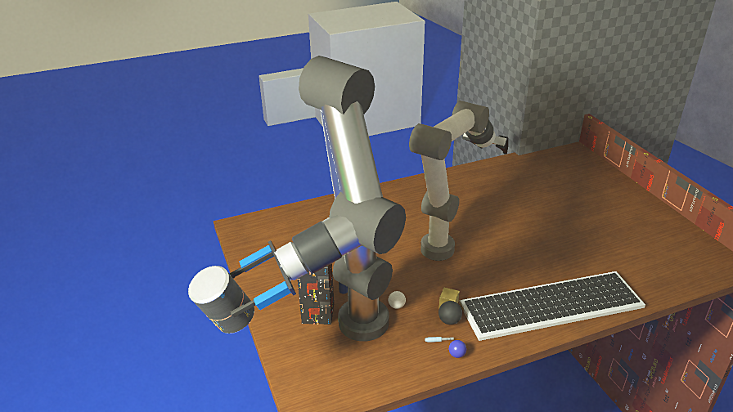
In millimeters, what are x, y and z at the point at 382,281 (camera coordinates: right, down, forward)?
(36, 169, 1435)

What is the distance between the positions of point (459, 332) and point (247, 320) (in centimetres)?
59.3

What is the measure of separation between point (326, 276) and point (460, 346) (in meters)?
0.339

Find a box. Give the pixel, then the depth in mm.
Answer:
(317, 297), 1495 mm

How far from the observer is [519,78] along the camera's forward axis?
2089 millimetres

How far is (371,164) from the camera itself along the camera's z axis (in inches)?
43.88

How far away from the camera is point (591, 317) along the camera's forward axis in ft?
5.072

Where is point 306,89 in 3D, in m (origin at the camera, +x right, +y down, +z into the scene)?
(-0.106, -0.205, 1.130)

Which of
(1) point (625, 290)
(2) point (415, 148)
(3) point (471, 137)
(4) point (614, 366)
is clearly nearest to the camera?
(2) point (415, 148)

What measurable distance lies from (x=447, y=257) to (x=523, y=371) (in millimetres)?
1048

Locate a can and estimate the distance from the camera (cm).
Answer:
(220, 298), 105.4 cm

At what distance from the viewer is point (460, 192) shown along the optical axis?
2.010 m

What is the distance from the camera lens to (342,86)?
108.3 cm

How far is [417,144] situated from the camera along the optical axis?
1.483 m

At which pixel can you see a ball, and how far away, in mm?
(457, 348), 1430 mm

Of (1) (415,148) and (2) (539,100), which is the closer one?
(1) (415,148)

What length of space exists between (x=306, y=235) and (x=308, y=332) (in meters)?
0.496

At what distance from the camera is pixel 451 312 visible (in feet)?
4.935

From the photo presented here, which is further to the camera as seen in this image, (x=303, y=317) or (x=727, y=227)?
(x=727, y=227)

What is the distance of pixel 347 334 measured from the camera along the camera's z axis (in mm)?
1500
